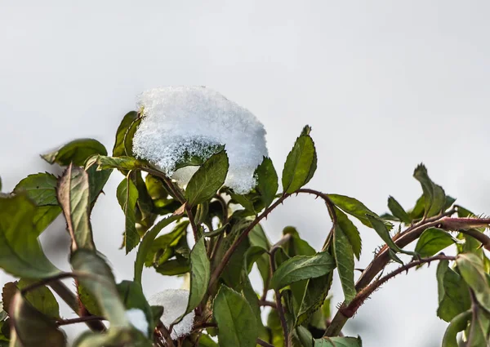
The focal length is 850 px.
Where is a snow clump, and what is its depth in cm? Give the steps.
Position in the image: (198, 132)
Edge pixels: (138, 108), (265, 153)
Apparent size = sqrt((265 - 138)^2 + (153 - 108)^2) = 135 px
Actual size: about 7.0 cm
Depth = focal length * actual size / apparent size = 850 * 7.0 / 135 = 44.1 cm
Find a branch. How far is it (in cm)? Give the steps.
Position in the image: (384, 280)
Edge pixels: (340, 310), (454, 256)
Apparent size = sqrt((454 - 340)^2 + (310 - 256)^2) = 126 px
Actual size: about 6.4 cm
Depth = focal length * actual size / apparent size = 850 * 6.4 / 126 = 43.2 cm
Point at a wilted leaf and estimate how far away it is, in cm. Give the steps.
Position in the image: (76, 206)
Edge pixels: (70, 165), (82, 247)
Apparent size = sqrt((82 - 70)^2 + (247 - 165)^2) = 83 px
Actual size: about 3.3 cm
Depth = focal length * actual size / apparent size = 850 * 3.3 / 83 = 33.8 cm
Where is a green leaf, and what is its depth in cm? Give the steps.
Position in the image: (198, 277)
Edge pixels: (178, 322), (203, 238)
Apparent size = sqrt((203 - 178)^2 + (322 - 238)^2) = 88 px
Actual size: about 3.8 cm
Depth = focal length * actual size / apparent size = 850 * 3.8 / 88 = 36.7 cm
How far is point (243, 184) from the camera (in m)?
0.440
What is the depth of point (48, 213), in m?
0.420
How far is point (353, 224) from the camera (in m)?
0.442
